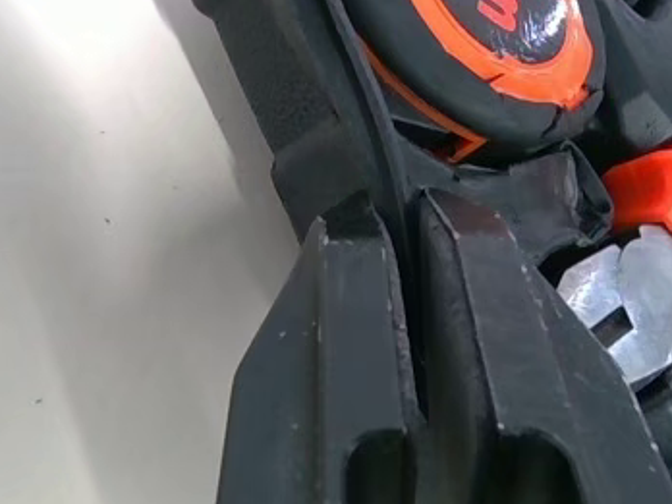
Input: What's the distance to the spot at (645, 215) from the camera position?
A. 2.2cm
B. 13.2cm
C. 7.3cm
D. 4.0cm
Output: B
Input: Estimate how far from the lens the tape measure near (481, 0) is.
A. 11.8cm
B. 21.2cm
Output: A
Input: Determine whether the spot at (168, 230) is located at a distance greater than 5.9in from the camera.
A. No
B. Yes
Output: A
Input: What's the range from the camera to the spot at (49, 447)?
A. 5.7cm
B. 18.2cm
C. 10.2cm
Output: C
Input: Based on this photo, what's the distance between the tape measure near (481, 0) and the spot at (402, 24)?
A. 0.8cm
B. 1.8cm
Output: B
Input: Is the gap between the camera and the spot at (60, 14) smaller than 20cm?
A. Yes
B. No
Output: A
